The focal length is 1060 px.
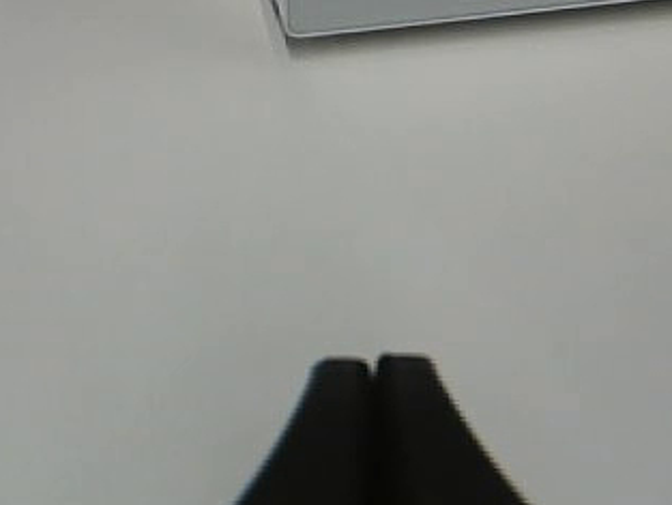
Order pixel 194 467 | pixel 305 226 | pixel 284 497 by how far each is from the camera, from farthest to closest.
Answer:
1. pixel 305 226
2. pixel 194 467
3. pixel 284 497

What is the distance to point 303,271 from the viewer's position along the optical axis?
1.441 ft

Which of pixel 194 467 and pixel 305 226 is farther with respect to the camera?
pixel 305 226

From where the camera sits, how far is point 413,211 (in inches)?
18.06

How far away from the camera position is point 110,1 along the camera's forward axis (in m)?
0.546

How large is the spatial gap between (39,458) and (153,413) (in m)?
0.041

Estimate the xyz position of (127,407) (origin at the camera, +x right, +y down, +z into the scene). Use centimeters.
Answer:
(-7.7, 5.6, 40.1)

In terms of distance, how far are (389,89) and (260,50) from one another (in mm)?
69

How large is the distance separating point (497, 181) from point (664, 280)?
83mm

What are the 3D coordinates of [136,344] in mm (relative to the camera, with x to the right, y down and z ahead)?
(-77, 35, 417)

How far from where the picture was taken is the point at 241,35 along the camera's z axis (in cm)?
53.0

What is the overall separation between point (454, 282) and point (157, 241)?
125 mm

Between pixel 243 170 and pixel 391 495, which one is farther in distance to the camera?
pixel 243 170

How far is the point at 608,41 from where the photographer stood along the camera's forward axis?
529 millimetres

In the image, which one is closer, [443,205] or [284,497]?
[284,497]

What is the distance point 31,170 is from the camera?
0.472 meters

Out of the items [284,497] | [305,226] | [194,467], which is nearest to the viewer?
[284,497]

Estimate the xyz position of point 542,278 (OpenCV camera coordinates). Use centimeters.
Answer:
(8.5, 1.1, 43.7)

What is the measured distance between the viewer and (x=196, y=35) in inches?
20.85

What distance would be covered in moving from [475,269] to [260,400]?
105 millimetres

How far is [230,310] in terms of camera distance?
0.427 m

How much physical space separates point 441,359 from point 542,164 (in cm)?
11.5

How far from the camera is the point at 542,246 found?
44.6 centimetres
